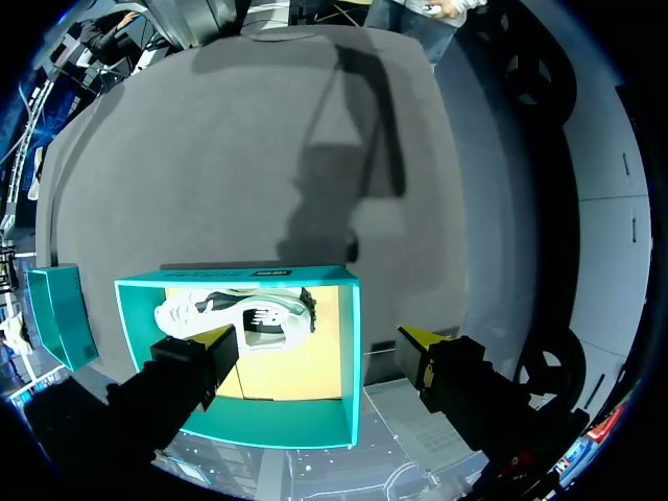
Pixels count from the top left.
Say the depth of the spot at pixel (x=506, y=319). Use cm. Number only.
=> 101.5
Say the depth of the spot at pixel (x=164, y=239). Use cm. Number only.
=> 35.9
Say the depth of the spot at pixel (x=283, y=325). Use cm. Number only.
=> 26.8
